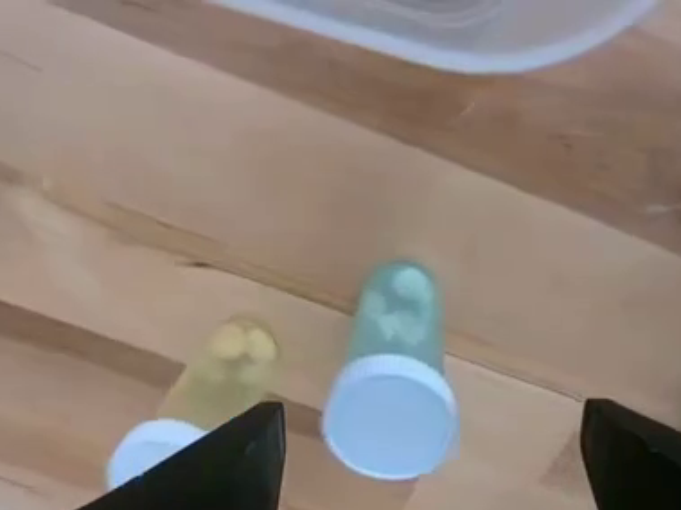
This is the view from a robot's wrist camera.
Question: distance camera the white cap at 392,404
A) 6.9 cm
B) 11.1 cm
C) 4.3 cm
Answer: B)

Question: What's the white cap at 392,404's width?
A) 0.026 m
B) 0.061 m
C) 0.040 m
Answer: A)

